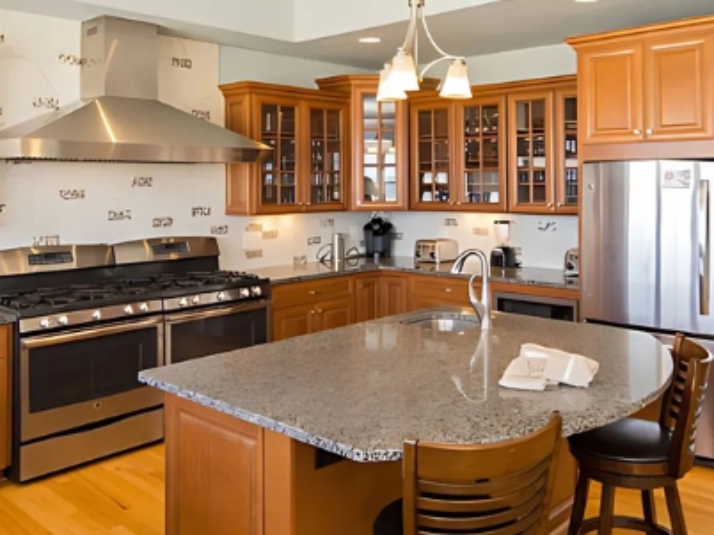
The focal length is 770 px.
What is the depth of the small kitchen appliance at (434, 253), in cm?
634.0
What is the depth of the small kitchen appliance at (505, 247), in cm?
610.2
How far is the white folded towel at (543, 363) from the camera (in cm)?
244.7
